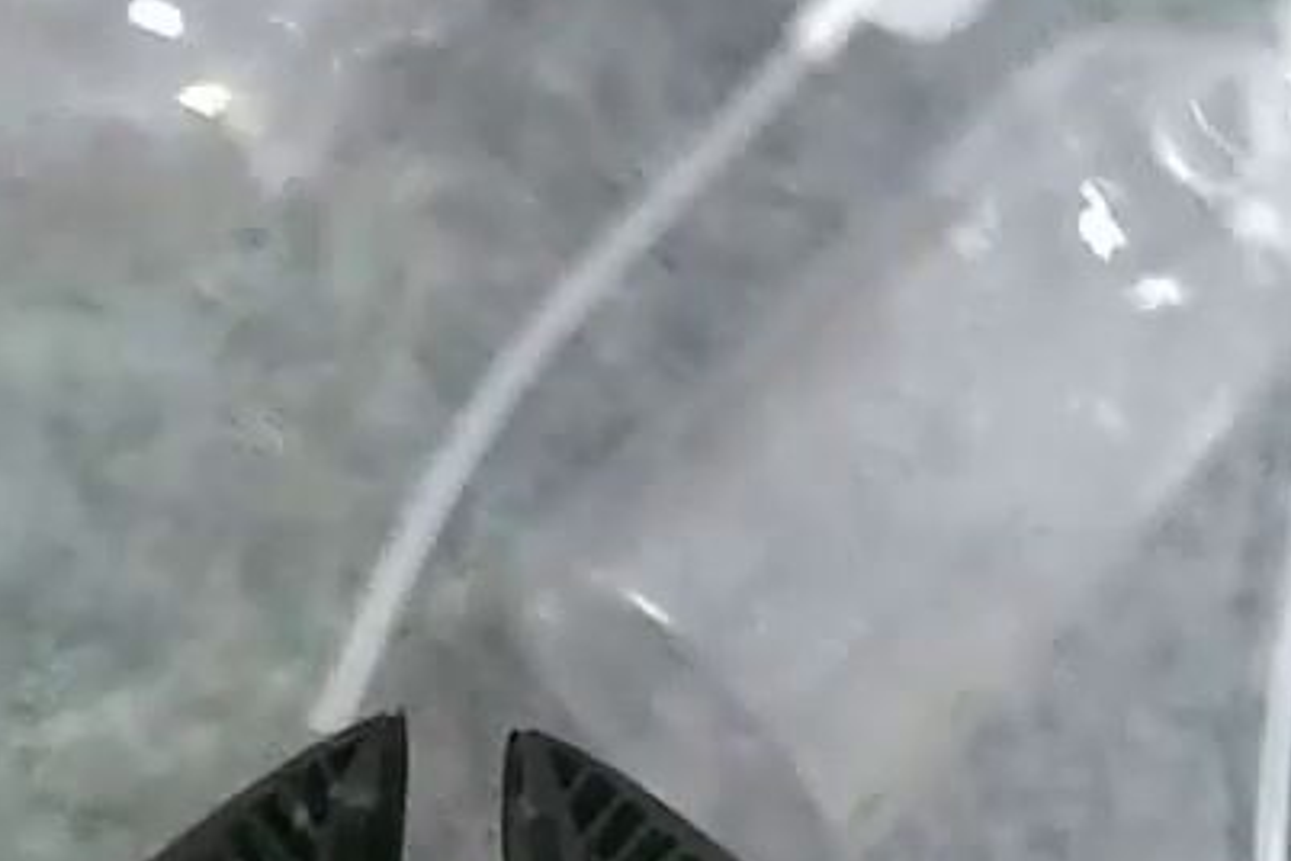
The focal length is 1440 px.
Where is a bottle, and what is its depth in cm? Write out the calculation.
Location: (836, 554)
Edge pixels: (805, 283), (1109, 565)
Apparent span = √((1109 - 805)² + (565 - 283)²) = 415 px
Physical span ≈ 5.0 cm
Distance = focal length × physical span / apparent span = 1440 × 5.0 / 415 = 17.3 cm
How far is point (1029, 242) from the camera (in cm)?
17.4
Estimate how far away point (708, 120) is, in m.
0.164
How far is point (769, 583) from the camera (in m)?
0.159
